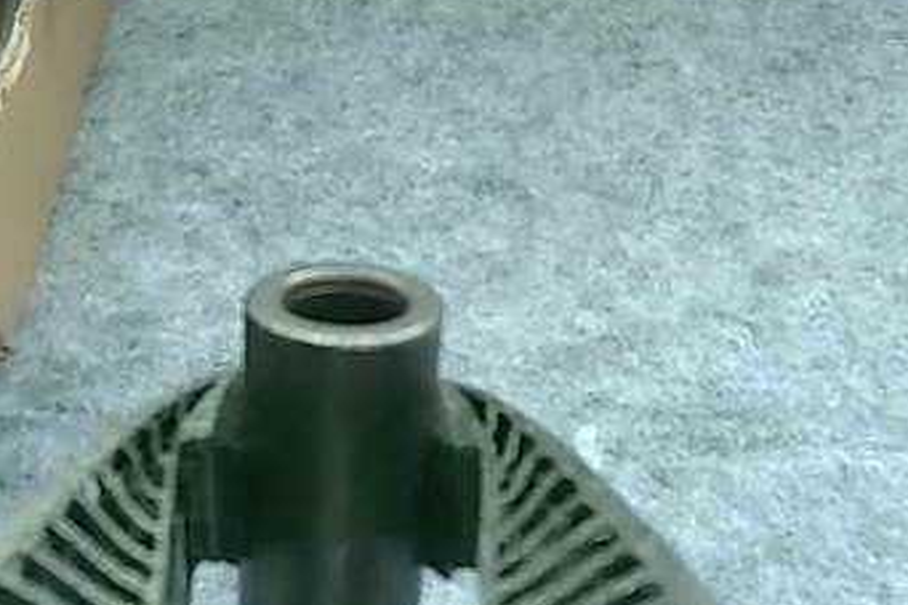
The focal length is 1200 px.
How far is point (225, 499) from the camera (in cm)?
10.8
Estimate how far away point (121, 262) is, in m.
0.243
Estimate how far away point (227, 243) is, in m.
0.247
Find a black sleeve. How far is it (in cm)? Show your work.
Location: (336, 561)
Opposite edges: (185, 467), (475, 467)
Span in the image = 475 - 185 = 290 px
Actual span ≈ 2.6 cm
Distance = focal length * actual span / span in the image = 1200 * 2.6 / 290 = 10.8 cm
